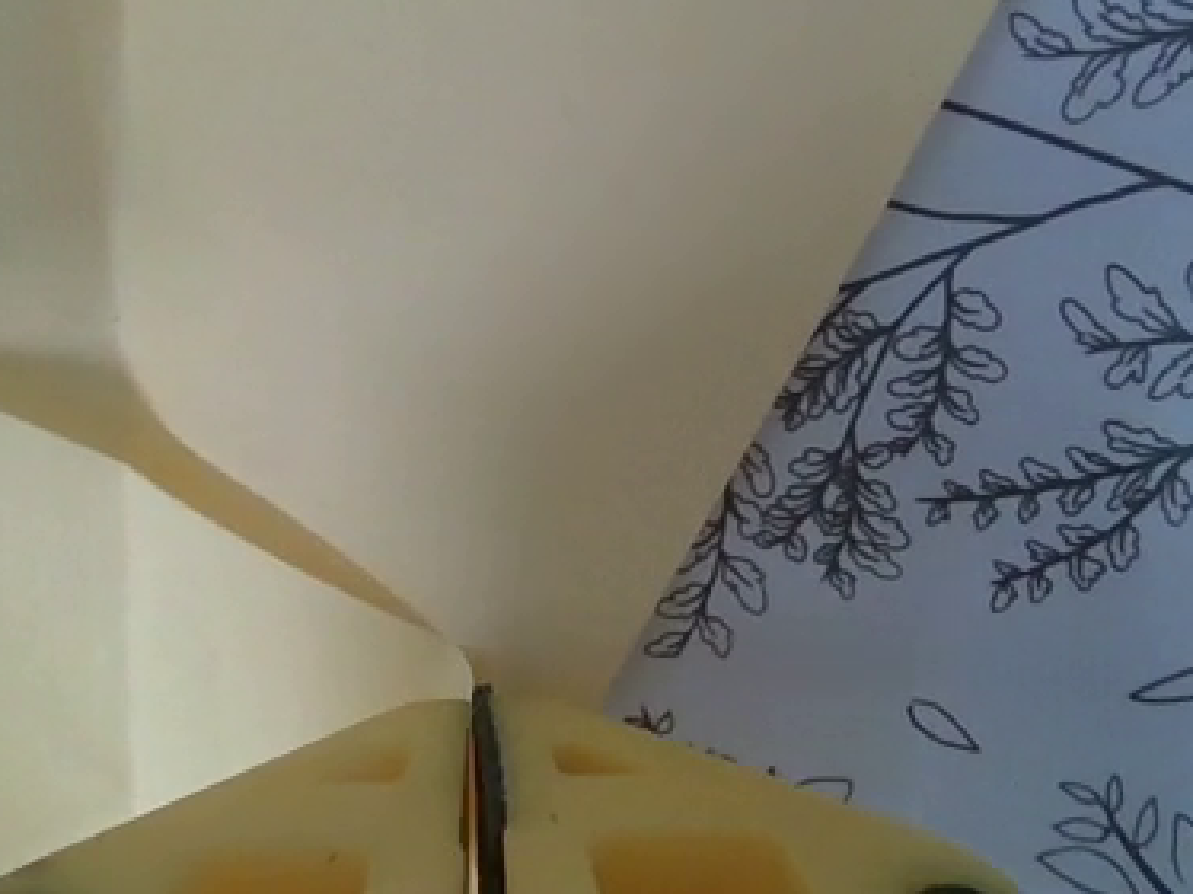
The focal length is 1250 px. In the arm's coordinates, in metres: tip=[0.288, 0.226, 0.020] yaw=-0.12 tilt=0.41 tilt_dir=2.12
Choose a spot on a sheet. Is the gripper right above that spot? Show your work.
Sheet: pixel (1082, 566)
Going straight down, the gripper lands at: (498, 720)
Offset right in the picture ≈ 0.042 m
Offset up in the picture ≈ 0.015 m
Picture right, in the arm's axes = (cos(yaw), sin(yaw)) = (cos(-0.12), sin(-0.12)) = (0.993, -0.120)
Picture up, in the arm's axes = (-sin(yaw), cos(yaw)) = (0.120, 0.993)
Move = offset right * picture right + offset up * picture up = 0.042 * (0.993, -0.120) + 0.015 * (0.120, 0.993) = (0.044, 0.010) m
Target = tip + move = (0.288, 0.226) + (0.044, 0.010) = (0.332, 0.236) m
Length of the move = sqrt(0.044^2 + 0.010^2) = 0.045 m
Lined up (within 0.02 m)? 0.045 >= 0.02, so no
